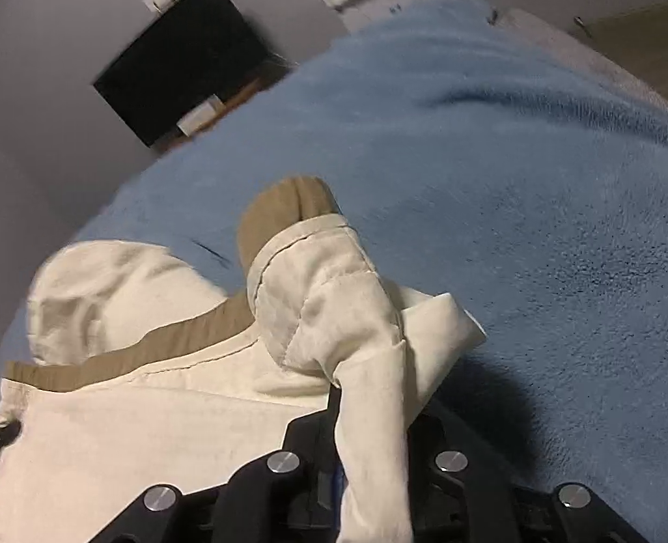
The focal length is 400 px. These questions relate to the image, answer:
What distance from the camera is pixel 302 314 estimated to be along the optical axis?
0.130 meters

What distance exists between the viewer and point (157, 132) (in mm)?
1641

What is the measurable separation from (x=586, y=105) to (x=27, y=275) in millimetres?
2367

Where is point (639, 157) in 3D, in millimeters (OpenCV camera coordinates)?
(169, -66, 172)

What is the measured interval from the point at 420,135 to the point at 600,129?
5.13 inches

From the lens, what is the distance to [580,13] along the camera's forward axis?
122.7cm

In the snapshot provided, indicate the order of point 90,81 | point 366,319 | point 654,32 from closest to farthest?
point 366,319 < point 654,32 < point 90,81

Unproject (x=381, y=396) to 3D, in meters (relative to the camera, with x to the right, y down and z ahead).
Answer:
(0.012, 0.032, 0.100)

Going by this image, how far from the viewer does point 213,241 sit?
0.406 metres

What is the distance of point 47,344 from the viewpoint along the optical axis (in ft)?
1.024

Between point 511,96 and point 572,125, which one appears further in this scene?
point 511,96

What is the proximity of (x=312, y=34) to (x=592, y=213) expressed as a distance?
5.076 feet

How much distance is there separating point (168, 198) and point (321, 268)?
2.007 ft

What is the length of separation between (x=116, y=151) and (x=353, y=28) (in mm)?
1295

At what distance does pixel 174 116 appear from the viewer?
5.221ft

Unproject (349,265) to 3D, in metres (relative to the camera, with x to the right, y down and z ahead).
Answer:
(0.005, -0.002, 0.129)

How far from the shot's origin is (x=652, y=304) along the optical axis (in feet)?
0.427

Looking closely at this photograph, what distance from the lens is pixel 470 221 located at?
0.211 metres

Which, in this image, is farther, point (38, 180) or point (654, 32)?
point (38, 180)

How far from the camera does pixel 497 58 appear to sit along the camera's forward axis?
312 mm

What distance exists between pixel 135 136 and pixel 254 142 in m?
1.534

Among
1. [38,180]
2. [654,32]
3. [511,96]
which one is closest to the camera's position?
[511,96]

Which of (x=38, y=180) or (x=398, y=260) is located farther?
(x=38, y=180)
